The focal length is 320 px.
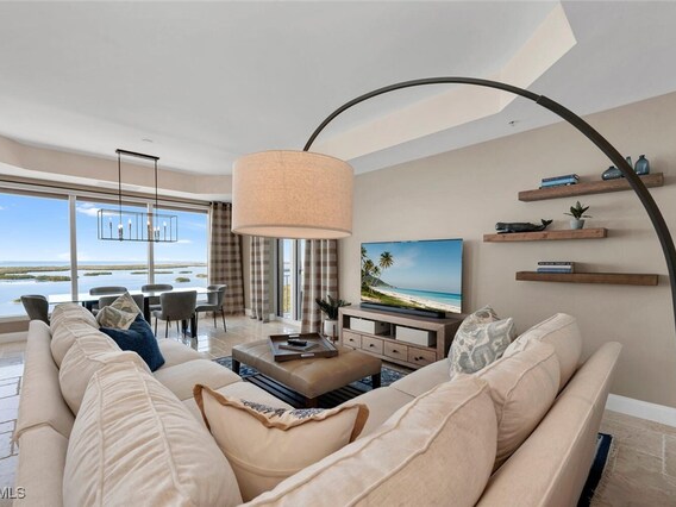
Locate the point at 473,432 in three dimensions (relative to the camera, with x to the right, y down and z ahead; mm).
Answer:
(316, 422, 776)

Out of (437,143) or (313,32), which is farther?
(437,143)

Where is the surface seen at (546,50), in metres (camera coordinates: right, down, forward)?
(1.23, -1.20, 1.97)

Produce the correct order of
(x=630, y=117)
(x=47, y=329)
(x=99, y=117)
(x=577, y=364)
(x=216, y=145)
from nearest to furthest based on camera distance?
(x=577, y=364)
(x=47, y=329)
(x=630, y=117)
(x=99, y=117)
(x=216, y=145)

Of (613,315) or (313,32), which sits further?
(613,315)

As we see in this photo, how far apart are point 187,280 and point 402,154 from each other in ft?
15.6

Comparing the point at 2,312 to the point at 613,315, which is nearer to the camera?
the point at 613,315

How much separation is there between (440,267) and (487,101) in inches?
62.0

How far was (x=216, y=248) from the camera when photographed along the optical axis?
6218mm

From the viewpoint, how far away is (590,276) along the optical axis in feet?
8.41

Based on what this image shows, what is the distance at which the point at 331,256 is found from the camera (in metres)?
4.64

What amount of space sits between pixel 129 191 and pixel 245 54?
13.7 ft

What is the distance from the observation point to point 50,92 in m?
2.55

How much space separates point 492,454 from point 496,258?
8.87ft

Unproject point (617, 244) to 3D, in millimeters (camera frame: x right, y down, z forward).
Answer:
(2144, -70, 2590)

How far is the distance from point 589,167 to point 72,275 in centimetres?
657

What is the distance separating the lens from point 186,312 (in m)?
4.18

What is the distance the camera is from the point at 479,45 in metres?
2.15

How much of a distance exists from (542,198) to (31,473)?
341 centimetres

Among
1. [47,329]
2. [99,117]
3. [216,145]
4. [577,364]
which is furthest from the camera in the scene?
[216,145]

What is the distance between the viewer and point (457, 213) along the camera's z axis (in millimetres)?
3487

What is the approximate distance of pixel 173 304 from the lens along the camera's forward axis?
160 inches

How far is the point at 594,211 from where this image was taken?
2683 mm
